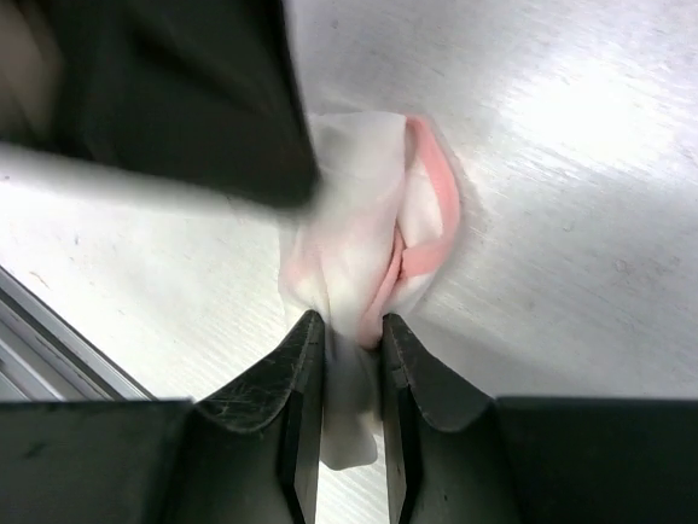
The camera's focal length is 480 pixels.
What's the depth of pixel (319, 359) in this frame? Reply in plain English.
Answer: The camera is separated from pixel (319, 359) by 10.3 centimeters.
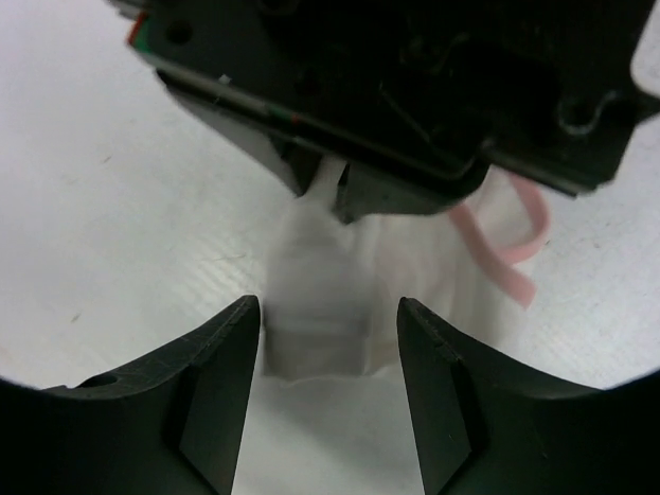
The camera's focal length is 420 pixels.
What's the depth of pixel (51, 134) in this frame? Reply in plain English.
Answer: The camera is separated from pixel (51, 134) by 16.2 centimeters.
